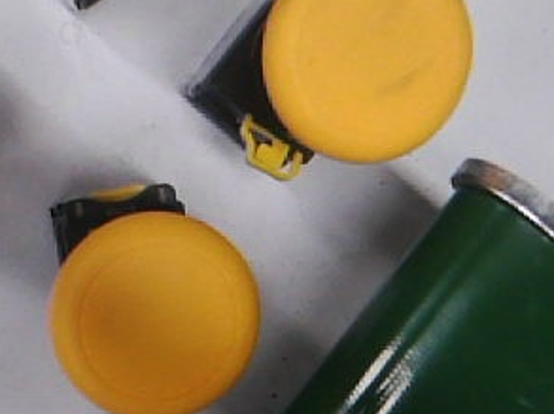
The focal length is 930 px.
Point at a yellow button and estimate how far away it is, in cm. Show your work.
Pixel: (367, 34)
Edges: (263, 51), (471, 51)
Span in the image = 471 − 263 = 208 px
True span ≈ 3.8 cm
Distance from the camera = focal length × true span / span in the image = 930 × 3.8 / 208 = 17.0 cm
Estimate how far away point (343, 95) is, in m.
0.166
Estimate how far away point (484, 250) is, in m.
0.181
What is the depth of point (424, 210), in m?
0.252
